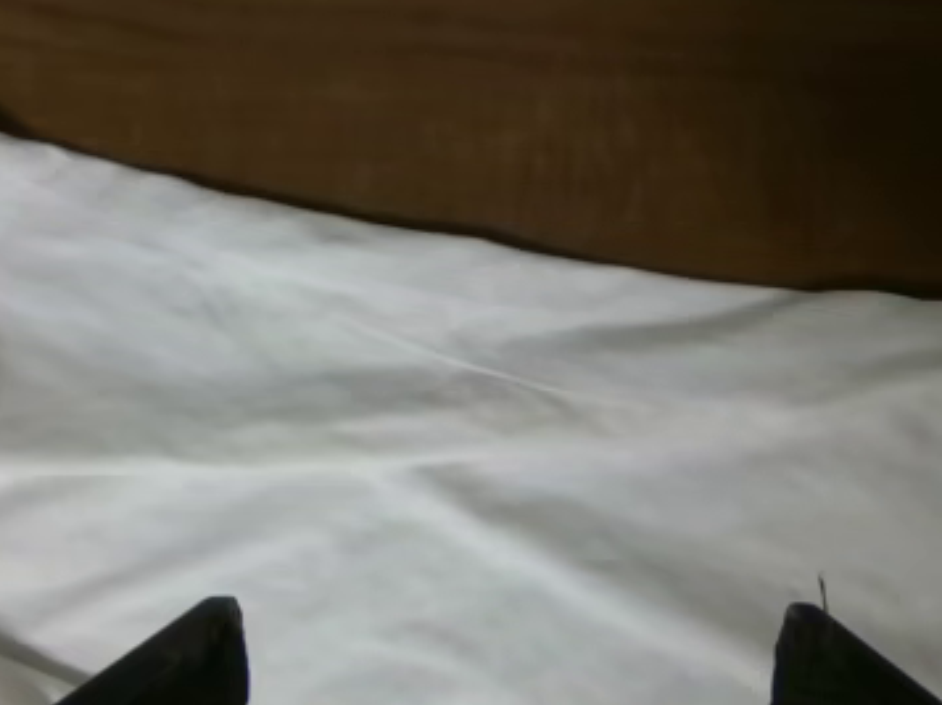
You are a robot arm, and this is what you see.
Q1. Is the white garment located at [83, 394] within a radius of 510 mm around the gripper fingertips? Format: JSON
A1. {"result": true}

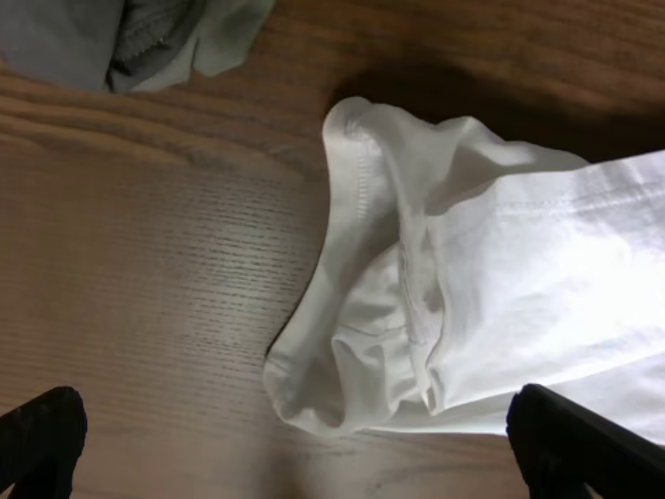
Q2. Is the white garment located at [592, 265] within a radius of 400 mm around the gripper fingertips? Format: JSON
A2. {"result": true}

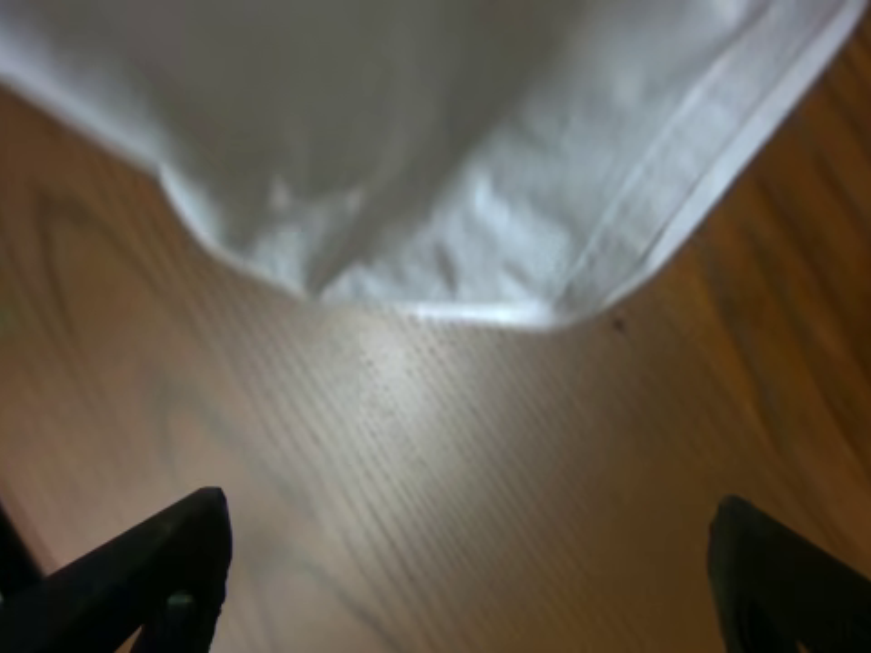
Q3. Is the white garment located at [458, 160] within a radius of 200 mm around the gripper fingertips? Format: JSON
A3. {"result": true}

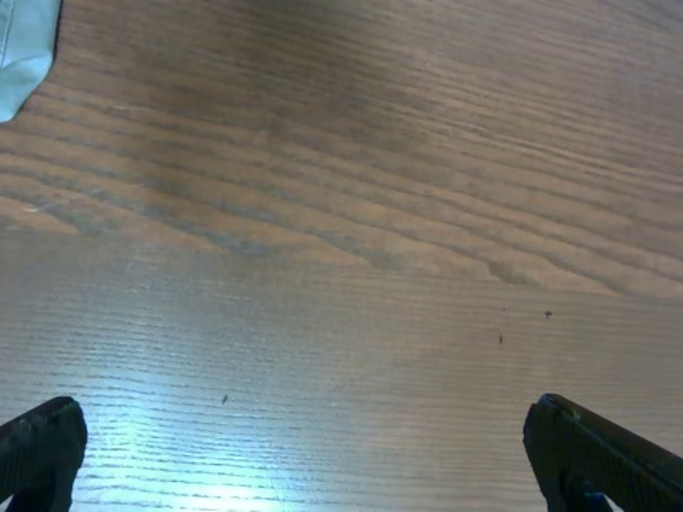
Q4. Is the white garment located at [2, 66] within a radius of 360 mm around the gripper fingertips? Format: JSON
A4. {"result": true}

